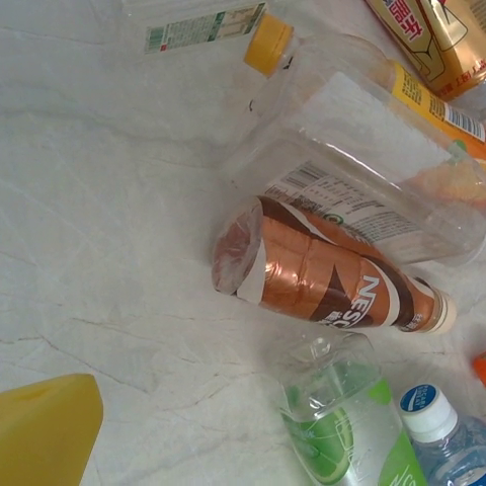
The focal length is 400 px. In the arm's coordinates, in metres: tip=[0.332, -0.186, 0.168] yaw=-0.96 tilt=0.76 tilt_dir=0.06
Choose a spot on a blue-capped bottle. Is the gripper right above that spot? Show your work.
Blue-capped bottle: at (460, 451)
Spot straight below the gripper: (180, 348)
Error right in the image ≈ 0.154 m
Error up in the image ≈ -0.063 m
Image right, in the arm's axes = (cos(yaw), sin(yaw)) = (cos(-0.96), sin(-0.96)) = (0.574, -0.819)
Image up, in the arm's axes = (-sin(yaw), cos(yaw)) = (0.819, 0.574)
Move = error right · image right + error up · image up = 0.154 · (0.574, -0.819) + (-0.063) · (0.819, 0.574) = (0.037, -0.162) m
Goal = tip + move = (0.332, -0.186) + (0.037, -0.162) = (0.369, -0.348) m
Distance to move = √(0.037² + (-0.162)²) = 0.166 m
Lined up (within 0.02 m)? 0.166 ≥ 0.02, so no
